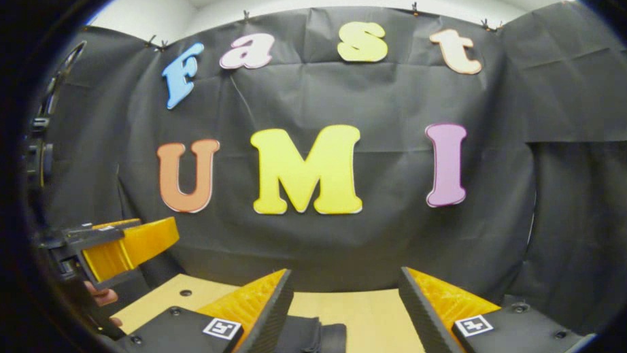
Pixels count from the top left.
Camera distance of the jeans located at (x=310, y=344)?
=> 0.398 meters
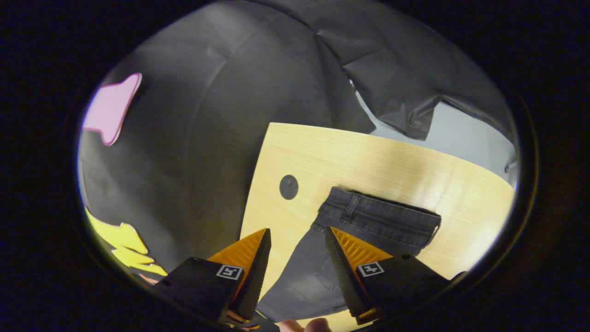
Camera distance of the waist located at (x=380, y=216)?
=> 0.170 meters
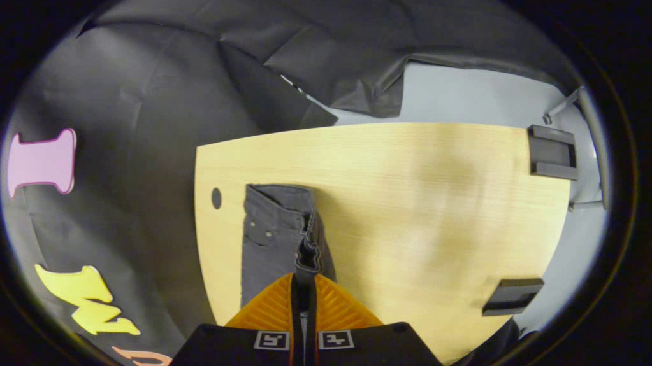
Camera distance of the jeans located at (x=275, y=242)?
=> 0.311 meters
